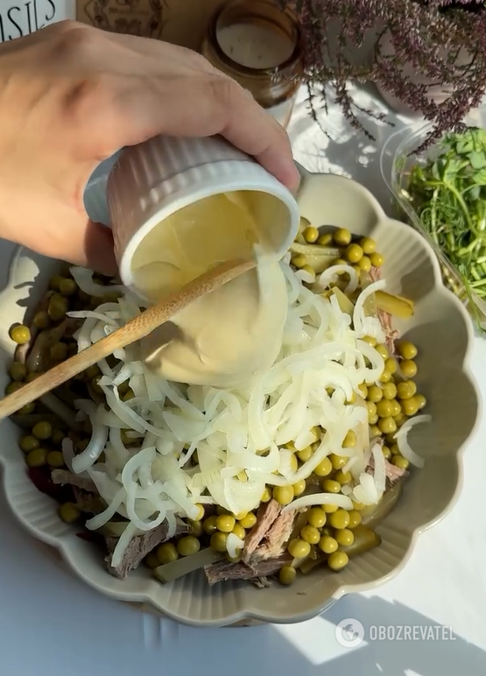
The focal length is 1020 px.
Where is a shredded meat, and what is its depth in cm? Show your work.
Pixel: (244, 570)
Edges: (206, 575), (290, 561)
Apparent size = sqrt((290 - 206)**2 + (575 - 561)**2) = 85 px
Physical size ~ 4.2 cm
Distance from the camera = focal length * physical size / apparent size = 1020 * 4.2 / 85 = 50.4 cm
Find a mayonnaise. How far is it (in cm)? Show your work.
Pixel: (221, 313)
Edges: (200, 201), (224, 387)
Apparent size = sqrt((224 - 200)**2 + (387 - 201)**2) = 188 px
Physical size ~ 8.2 cm
Distance from the camera = focal length * physical size / apparent size = 1020 * 8.2 / 188 = 44.5 cm
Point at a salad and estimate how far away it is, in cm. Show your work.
Pixel: (231, 443)
Edges: (28, 457), (424, 397)
Apparent size = sqrt((424 - 28)**2 + (457 - 397)**2) = 401 px
Physical size ~ 20.5 cm
Distance from the camera = focal length * physical size / apparent size = 1020 * 20.5 / 401 = 52.1 cm
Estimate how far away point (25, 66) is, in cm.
39.3
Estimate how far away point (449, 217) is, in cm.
58.6
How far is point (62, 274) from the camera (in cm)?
55.9
